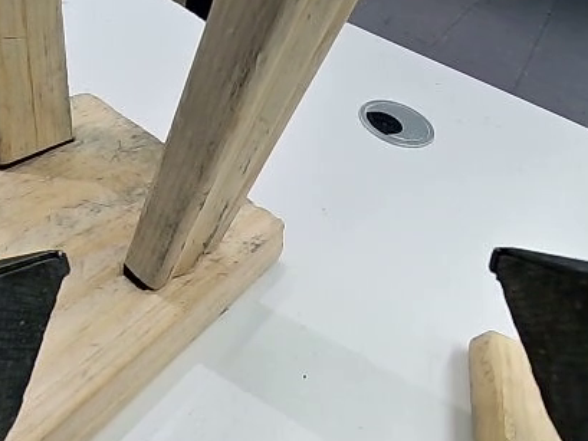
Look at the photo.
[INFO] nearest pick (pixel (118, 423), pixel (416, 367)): pixel (118, 423)
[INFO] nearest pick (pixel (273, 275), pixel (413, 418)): pixel (413, 418)
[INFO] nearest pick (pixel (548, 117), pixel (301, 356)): pixel (301, 356)
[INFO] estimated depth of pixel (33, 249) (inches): 6
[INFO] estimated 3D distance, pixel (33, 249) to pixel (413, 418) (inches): 6
